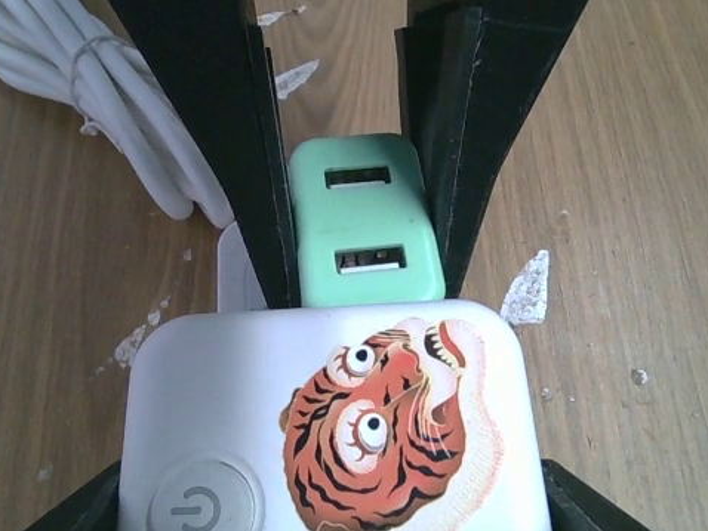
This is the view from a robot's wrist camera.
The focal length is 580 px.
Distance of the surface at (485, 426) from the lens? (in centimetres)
approximately 7.8 cm
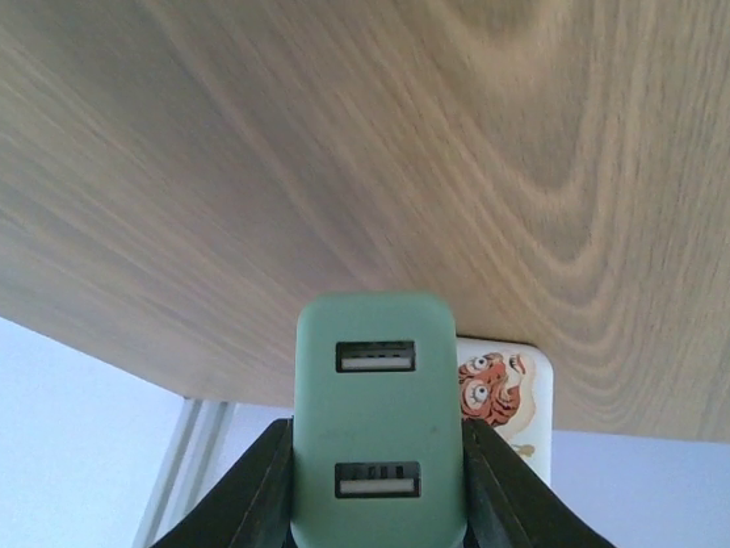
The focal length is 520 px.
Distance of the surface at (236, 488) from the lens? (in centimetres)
approximately 6.6 cm
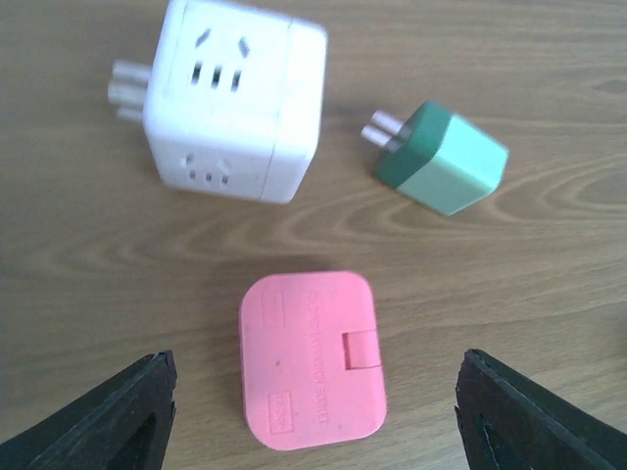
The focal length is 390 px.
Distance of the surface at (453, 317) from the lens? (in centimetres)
approximately 18.5 cm
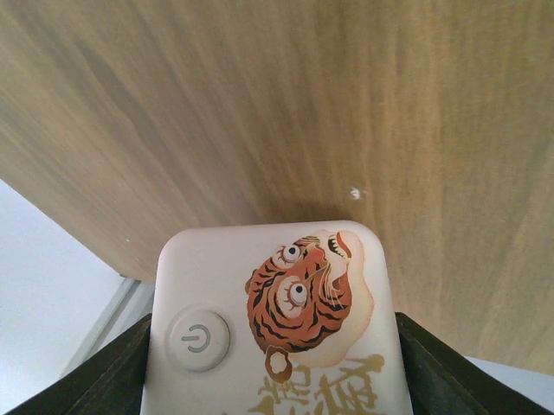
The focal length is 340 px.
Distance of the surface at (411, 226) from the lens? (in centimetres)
approximately 9.4 cm
